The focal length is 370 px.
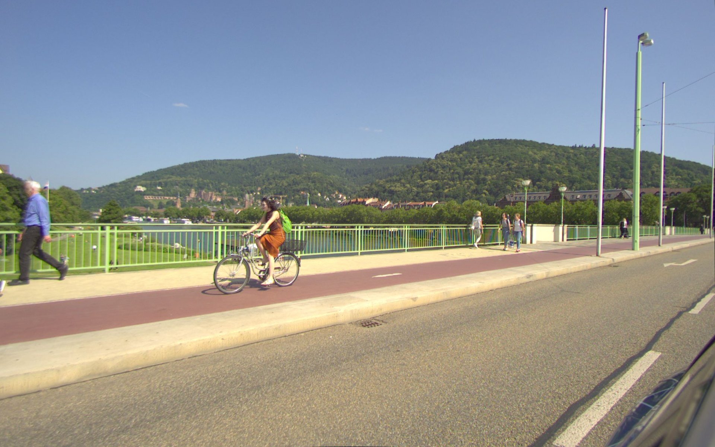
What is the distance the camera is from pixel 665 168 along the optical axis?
22.9m

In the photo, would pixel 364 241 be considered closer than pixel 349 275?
No

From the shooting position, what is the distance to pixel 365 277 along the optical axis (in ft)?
26.9

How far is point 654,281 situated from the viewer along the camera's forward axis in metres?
9.83

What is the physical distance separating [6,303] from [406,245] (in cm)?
1146

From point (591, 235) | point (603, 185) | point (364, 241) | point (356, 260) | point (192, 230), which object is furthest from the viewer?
point (591, 235)

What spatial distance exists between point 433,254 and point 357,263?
4.23 m

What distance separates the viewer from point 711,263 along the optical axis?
47.4 ft

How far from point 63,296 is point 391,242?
9947mm

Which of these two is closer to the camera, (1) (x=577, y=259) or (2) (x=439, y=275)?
(2) (x=439, y=275)

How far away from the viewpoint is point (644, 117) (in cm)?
1934

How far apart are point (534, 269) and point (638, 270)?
14.5ft

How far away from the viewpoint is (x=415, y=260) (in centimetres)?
1154

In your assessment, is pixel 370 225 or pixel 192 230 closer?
pixel 192 230

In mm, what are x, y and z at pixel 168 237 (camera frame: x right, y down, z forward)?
(-4370, 416, 8785)

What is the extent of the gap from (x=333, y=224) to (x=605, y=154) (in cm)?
1182

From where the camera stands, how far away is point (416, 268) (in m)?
10.0

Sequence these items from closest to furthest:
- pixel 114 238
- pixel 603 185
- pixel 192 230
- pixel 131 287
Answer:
1. pixel 131 287
2. pixel 114 238
3. pixel 192 230
4. pixel 603 185

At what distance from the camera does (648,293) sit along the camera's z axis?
8.01 m

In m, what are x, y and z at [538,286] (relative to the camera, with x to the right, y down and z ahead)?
(4.41, 1.54, 8.78)

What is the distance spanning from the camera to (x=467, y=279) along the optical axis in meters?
8.33

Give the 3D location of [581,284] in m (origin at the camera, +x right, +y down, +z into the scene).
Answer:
(5.67, 1.54, 9.17)

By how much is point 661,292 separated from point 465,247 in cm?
876
